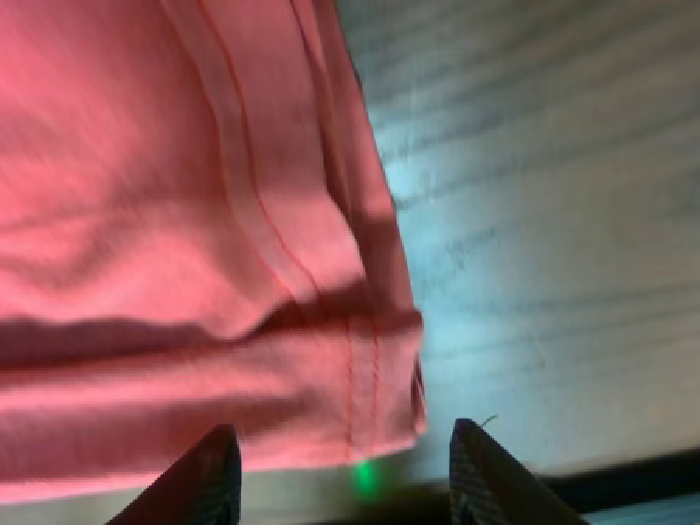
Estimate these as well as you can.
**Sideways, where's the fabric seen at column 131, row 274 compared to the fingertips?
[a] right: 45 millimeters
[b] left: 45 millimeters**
[b]

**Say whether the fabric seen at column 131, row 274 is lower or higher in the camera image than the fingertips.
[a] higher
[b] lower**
[a]

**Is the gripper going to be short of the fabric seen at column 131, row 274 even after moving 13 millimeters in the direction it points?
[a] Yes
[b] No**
[a]

